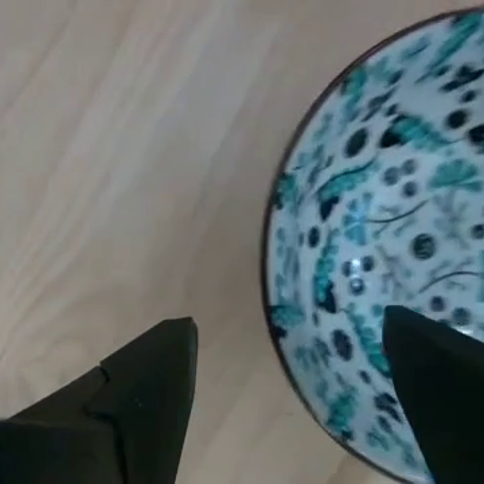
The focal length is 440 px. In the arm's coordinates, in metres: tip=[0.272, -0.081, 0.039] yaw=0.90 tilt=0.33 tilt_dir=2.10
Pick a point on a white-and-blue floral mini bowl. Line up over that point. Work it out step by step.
White-and-blue floral mini bowl: at (471, 207)
Spot straight below the gripper: (256, 293)
Gap right in the image ~ 0.075 m
Gap up in the image ~ 0.031 m
Image right, in the arm's axes = (cos(yaw), sin(yaw)) = (cos(0.90), sin(0.90)) = (0.622, 0.783)
Image up, in the arm's axes = (-sin(yaw), cos(yaw)) = (-0.783, 0.622)
Move = gap right * image right + gap up * image up = 0.075 * (0.622, 0.783) + 0.031 * (-0.783, 0.622) = (0.022, 0.078) m
Goal = tip + move = (0.272, -0.081) + (0.022, 0.078) = (0.294, -0.003) m
Distance to move = sqrt(0.022**2 + 0.078**2) = 0.081 m
Already lined up (within 0.02 m)? 0.081 >= 0.02, so no
